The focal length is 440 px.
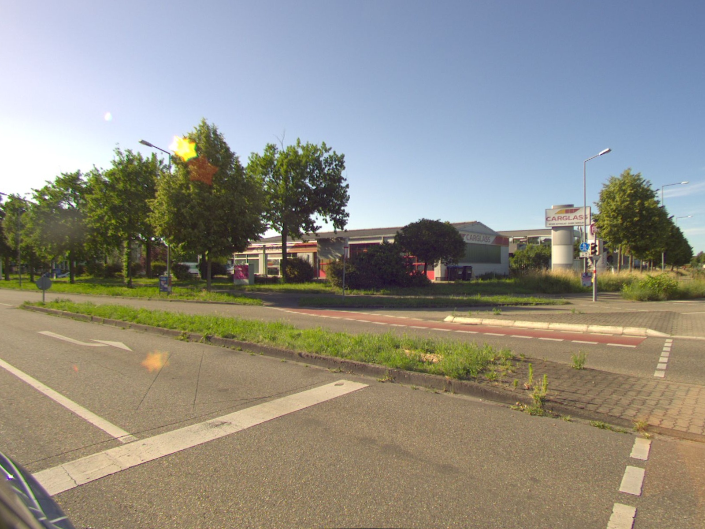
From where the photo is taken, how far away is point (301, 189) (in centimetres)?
3092

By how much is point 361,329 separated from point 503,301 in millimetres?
10823

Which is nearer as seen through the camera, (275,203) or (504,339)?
(504,339)

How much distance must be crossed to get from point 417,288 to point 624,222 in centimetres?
1586

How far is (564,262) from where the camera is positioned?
3389cm

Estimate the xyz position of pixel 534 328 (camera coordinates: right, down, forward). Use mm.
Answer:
(5129, 1758, 12178)

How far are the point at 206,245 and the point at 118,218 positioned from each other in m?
10.1

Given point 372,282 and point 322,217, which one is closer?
point 372,282

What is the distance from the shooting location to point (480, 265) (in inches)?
1708

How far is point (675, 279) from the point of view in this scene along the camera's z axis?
22338 mm

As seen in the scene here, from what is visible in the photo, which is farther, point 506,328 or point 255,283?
point 255,283

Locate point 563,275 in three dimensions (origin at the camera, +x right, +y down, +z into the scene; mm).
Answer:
(13578, 705, 27643)

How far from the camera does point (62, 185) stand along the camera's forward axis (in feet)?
126

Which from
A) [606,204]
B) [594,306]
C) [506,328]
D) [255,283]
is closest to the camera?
[506,328]

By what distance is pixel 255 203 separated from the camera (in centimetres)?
2596

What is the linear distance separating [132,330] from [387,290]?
17.2 meters

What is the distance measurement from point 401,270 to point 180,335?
19279 millimetres

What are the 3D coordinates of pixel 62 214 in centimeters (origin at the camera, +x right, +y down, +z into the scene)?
(-2400, -402, 3757)

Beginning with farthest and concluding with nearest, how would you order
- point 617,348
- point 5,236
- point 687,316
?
point 5,236, point 687,316, point 617,348

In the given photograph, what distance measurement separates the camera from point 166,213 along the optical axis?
913 inches

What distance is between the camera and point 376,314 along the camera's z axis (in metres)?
17.5

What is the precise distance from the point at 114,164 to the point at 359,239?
21502mm

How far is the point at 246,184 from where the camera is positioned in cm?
2567
